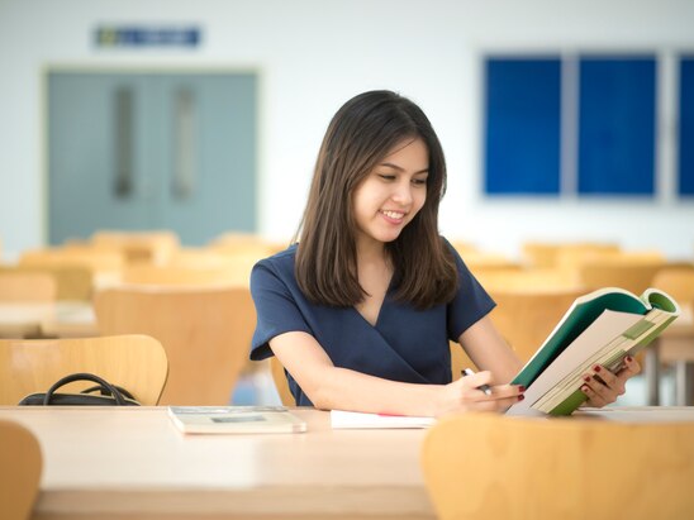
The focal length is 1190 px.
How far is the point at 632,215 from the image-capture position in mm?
11124

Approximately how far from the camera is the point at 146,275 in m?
4.87

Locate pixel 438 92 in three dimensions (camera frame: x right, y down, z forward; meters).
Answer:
(0.86, -1.56, 11.07)

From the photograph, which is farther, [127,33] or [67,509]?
[127,33]

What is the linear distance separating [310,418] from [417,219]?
0.57 m

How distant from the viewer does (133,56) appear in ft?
36.6

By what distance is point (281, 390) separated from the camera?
8.82 feet

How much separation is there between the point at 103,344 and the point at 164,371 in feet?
0.49

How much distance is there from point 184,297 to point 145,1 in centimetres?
787

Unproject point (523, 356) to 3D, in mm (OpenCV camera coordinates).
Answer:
(527, 287, 3536)

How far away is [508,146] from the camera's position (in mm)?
11076

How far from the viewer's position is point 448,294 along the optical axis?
2387 millimetres

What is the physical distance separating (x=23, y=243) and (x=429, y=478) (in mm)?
10425

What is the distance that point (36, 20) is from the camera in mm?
11253

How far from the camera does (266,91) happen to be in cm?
1110

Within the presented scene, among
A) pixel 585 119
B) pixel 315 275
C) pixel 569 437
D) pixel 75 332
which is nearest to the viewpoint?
pixel 569 437

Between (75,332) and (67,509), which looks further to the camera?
(75,332)

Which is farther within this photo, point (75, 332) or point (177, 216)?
point (177, 216)

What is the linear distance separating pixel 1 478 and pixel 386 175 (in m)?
1.08

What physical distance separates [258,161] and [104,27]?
1918mm

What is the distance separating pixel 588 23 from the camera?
11040 millimetres

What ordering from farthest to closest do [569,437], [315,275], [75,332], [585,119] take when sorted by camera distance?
[585,119] > [75,332] > [315,275] > [569,437]

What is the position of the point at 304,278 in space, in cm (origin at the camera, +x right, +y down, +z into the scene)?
(-8, 4, 228)
